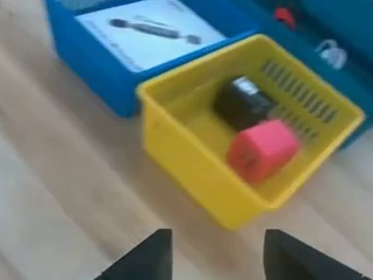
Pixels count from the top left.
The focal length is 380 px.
the white card at pixel (142, 22) offset from fingertips (cm; use signs: + is left and down and forward) ... [4.6, -6.7, 25.1]
forward gap from fingertips along the approach axis to the yellow tray at pixel (215, 185) (cm) ... 12.5
